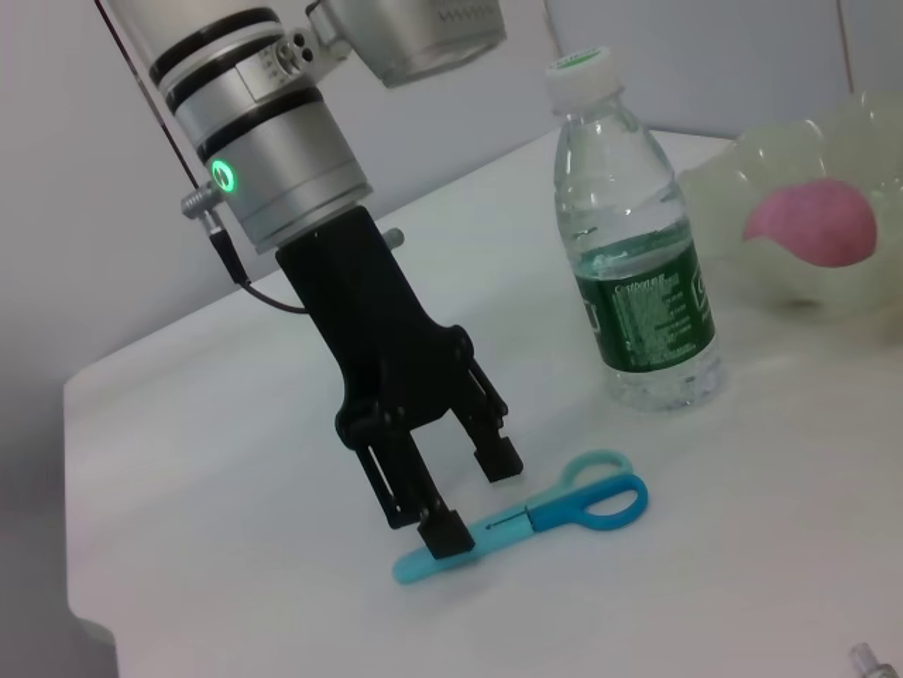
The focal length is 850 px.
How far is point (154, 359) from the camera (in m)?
0.786
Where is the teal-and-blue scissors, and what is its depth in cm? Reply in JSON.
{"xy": [565, 510], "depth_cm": 39.0}
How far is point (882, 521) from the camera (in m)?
0.331
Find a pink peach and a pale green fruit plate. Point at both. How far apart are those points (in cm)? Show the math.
Pink peach: at (811, 225), depth ~ 45.2 cm
Pale green fruit plate: at (734, 175), depth ~ 56.8 cm
Offset across the image ~ 4.9 cm
Depth offset = 56.8 - 45.2 = 11.6 cm
Distance = sqrt(offset across the image**2 + depth offset**2) = sqrt(4.9**2 + 11.6**2) = 12.6 cm
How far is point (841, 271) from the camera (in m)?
0.410
